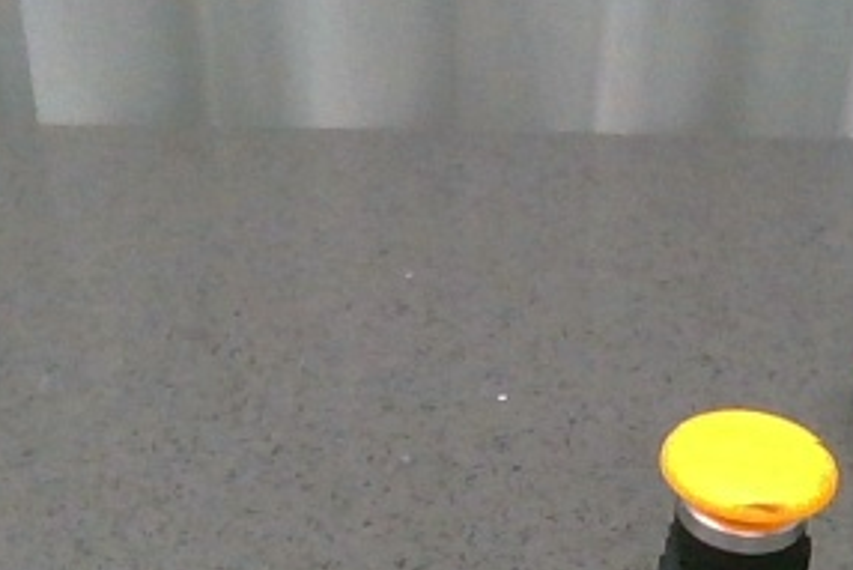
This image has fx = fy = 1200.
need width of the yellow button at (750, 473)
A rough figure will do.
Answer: Roughly 38 mm
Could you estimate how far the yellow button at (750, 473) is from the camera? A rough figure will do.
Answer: Roughly 256 mm
